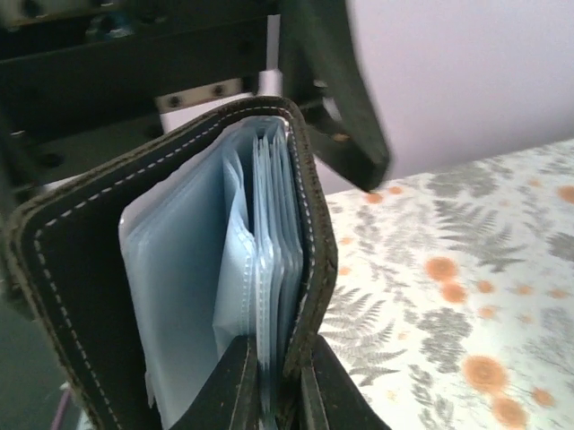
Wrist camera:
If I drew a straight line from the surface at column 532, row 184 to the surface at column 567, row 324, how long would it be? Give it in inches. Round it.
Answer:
10 inches
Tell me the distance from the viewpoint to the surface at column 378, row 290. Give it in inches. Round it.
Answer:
20 inches
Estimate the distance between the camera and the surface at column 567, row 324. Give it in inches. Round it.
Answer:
17 inches
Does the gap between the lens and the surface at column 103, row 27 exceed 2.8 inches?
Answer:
yes
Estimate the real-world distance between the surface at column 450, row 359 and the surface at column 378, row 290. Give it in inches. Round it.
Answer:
5 inches
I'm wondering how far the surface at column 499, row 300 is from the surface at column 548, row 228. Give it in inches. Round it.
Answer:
6 inches
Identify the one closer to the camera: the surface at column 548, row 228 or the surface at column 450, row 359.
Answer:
the surface at column 450, row 359
